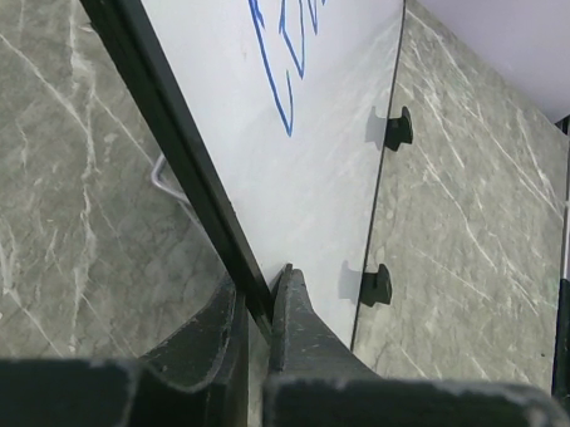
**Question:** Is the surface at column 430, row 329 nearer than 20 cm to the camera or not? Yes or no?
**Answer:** No.

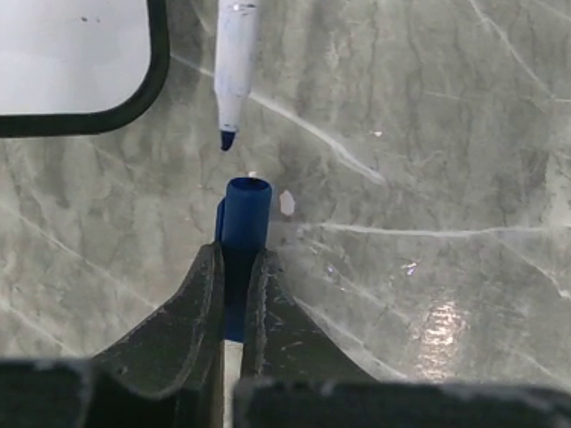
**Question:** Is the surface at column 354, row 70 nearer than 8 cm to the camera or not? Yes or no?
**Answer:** No.

